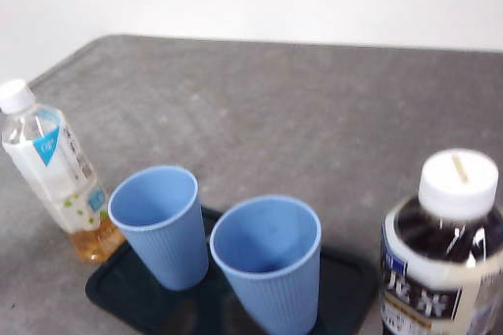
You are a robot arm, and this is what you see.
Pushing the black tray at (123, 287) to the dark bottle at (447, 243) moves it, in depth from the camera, closer
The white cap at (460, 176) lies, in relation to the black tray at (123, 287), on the right side of it in the image.
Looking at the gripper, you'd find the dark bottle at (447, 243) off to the right in this shot.
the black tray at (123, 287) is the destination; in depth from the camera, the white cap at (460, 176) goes farther
